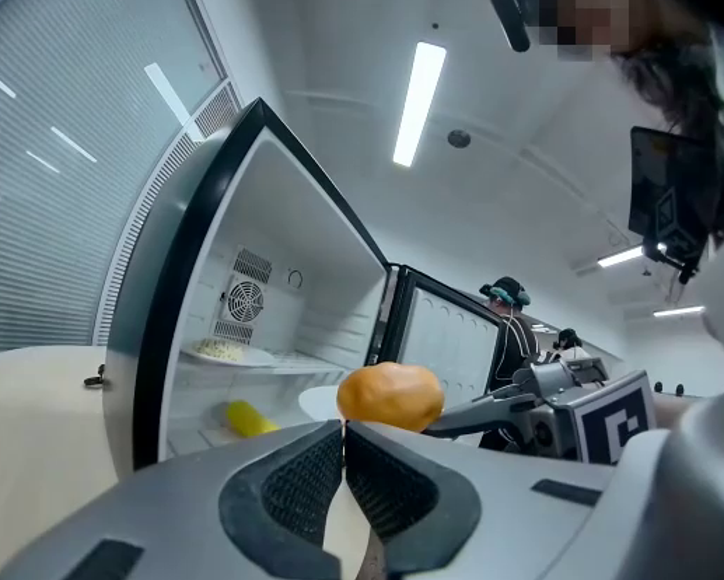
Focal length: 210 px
Prompt: Range to the point at 360,122?
Response: ~226.9 cm

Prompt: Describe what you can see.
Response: Beyond my gripper there is a rounded orange object in front of a small open fridge with items inside, in a white room with ceiling lights and people in the background.

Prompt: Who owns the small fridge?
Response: I can't tell from the photo who owns the fridge.

